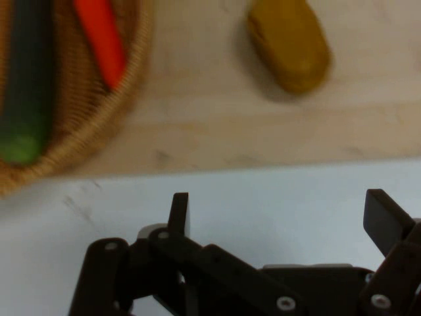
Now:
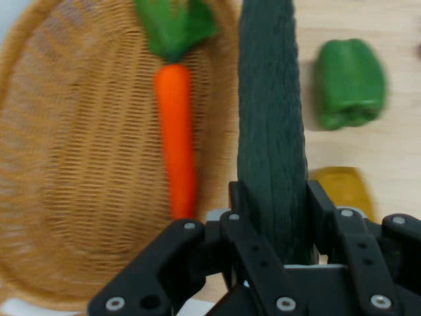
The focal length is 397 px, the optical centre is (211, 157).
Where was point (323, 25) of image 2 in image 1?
out of view
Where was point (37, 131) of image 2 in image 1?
out of view
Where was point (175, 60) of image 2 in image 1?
out of view
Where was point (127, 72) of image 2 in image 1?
out of view
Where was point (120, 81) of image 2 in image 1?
out of view
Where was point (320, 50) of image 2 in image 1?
out of view
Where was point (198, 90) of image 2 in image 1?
out of view
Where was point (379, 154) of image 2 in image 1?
out of view
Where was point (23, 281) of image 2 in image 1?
out of view
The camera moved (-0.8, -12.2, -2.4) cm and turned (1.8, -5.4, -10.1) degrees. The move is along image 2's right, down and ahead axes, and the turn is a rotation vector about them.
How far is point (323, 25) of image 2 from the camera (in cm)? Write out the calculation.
Same point in image 1: out of view, so can't triangulate
Estimated depth ≈ 46.1 cm
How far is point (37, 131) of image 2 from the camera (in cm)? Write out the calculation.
Same point in image 1: out of view, so can't triangulate
Estimated depth ≈ 45.4 cm
